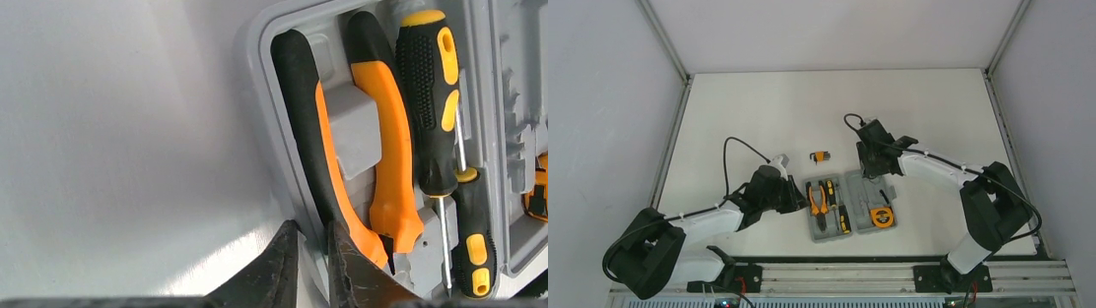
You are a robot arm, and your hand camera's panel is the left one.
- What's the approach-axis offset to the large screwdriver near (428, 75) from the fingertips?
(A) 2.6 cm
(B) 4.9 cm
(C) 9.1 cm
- B
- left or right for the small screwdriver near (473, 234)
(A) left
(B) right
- B
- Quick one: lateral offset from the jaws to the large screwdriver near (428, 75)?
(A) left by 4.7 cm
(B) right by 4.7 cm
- B
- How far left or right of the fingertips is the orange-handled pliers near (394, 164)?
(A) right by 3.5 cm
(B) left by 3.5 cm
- A
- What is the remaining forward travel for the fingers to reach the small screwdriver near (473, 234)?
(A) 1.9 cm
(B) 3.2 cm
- B
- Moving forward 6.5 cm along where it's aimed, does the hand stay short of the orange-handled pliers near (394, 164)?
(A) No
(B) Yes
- A
